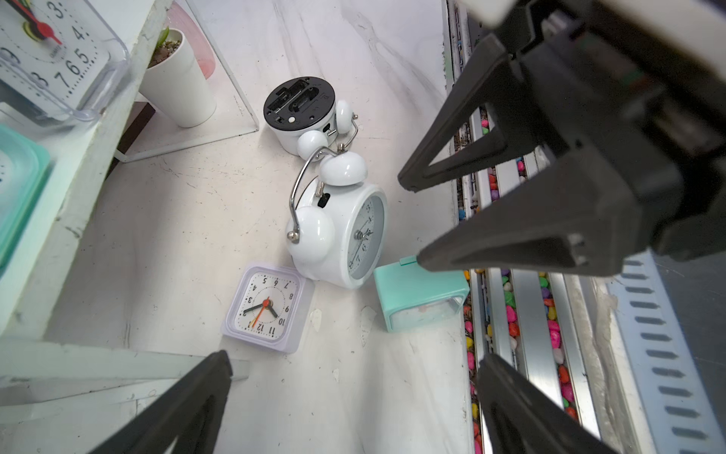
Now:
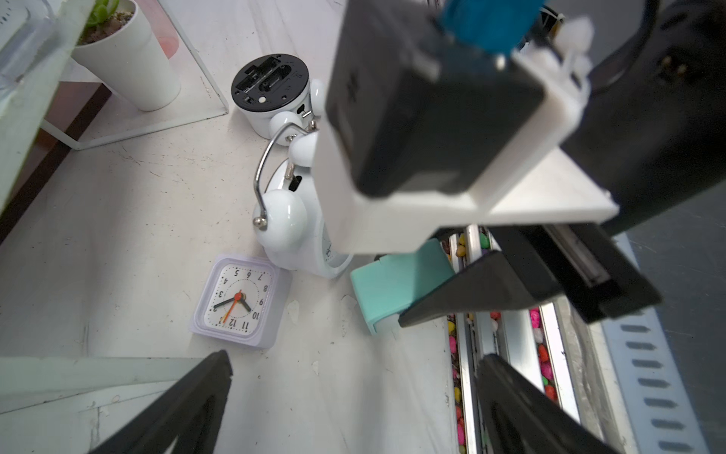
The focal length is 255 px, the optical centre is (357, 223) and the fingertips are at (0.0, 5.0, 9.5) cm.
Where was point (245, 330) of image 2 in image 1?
[272, 335]
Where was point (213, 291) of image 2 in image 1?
[243, 297]
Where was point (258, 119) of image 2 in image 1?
[286, 137]
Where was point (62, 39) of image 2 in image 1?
[133, 76]
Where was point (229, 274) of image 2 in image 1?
[258, 281]
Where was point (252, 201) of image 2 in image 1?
[284, 215]
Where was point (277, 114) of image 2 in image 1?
[305, 133]
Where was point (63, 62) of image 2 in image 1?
[133, 94]
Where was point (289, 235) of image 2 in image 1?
[318, 248]
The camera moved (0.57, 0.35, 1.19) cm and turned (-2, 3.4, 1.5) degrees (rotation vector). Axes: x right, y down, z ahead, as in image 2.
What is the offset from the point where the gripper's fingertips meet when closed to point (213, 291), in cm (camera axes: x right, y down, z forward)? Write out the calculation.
Same point in image 1: (243, 297)
Lens distortion: small
With the camera's turn undone = (243, 297) rotated by (2, -3.4, -1.5) degrees = (227, 293)
Disparity in x = 227 - 213 = 14 px
Pixels from centre = 227 - 357 = -130 px
Depth = (focal length * move right - pixels from centre * move ahead) / disparity = (255 * 0.57 - (-130) * 1.19) / 14 = (145.35 - (-154.7)) / 14 = 300.05 / 14 = 21.4 cm
Right of the camera: about -12.0 cm
Down from the camera: about 5.3 cm
Offset = (right, down, depth) - fingertips = (-12.0, 5.3, 21.4) - (0.0, 5.0, 9.5) = (-12.0, 0.3, 11.9) cm
If I closed now, would that point be between the fingertips? no
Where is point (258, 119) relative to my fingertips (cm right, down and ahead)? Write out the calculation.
Same point in image 1: (286, 137)
Lens distortion: small
With the camera's turn undone = (286, 137) rotated by (2, -3.4, -1.5) degrees = (266, 127)
Disparity in x = 266 - 258 = 8 px, too small to triangulate
Depth by eye: about 27.5 cm
Right of the camera: about -10.7 cm
Down from the camera: about -10.5 cm
Offset = (right, down, depth) - fingertips = (-10.7, -10.5, 27.5) - (0.0, 5.0, 9.5) = (-10.7, -15.5, 18.0) cm
If I closed now, would that point be between the fingertips? no
